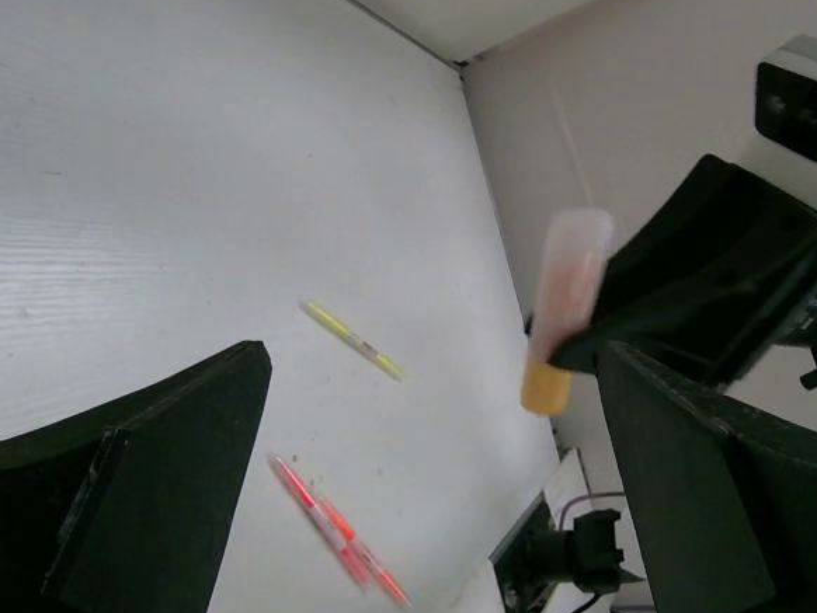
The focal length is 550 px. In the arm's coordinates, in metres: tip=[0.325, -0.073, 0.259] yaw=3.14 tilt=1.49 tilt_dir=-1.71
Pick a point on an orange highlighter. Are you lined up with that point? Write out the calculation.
Orange highlighter: pixel (360, 549)
Spot straight below the gripper: (1, 464)
Gap right in the picture ≈ 0.275 m
Gap up in the picture ≈ -0.019 m
Picture right, in the arm's axes = (cos(yaw), sin(yaw)) = (cos(3.14), sin(3.14)) = (-1.000, 0.002)
Picture up, in the arm's axes = (-sin(yaw), cos(yaw)) = (-0.002, -1.000)
Move = gap right · picture right + gap up · picture up = 0.275 · (-1.000, 0.002) + (-0.019) · (-0.002, -1.000) = (-0.275, 0.020) m
Target = tip + move = (0.325, -0.073) + (-0.275, 0.020) = (0.050, -0.053) m
Distance to move = √((-0.275)² + 0.020²) = 0.276 m
Lined up (within 0.02 m)? 0.276 ≥ 0.02, so no
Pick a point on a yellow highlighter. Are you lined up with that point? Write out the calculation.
Yellow highlighter: pixel (316, 312)
Spot straight below the gripper: (1, 464)
Gap right in the picture ≈ 0.188 m
Gap up in the picture ≈ 0.167 m
Picture right, in the arm's axes = (cos(yaw), sin(yaw)) = (cos(3.14), sin(3.14)) = (-1.000, 0.002)
Picture up, in the arm's axes = (-sin(yaw), cos(yaw)) = (-0.002, -1.000)
Move = gap right · picture right + gap up · picture up = 0.188 · (-1.000, 0.002) + 0.167 · (-0.002, -1.000) = (-0.188, -0.167) m
Target = tip + move = (0.325, -0.073) + (-0.188, -0.167) = (0.137, -0.240) m
Distance to move = √((-0.188)² + (-0.167)²) = 0.251 m
Lined up (within 0.02 m)? 0.251 ≥ 0.02, so no
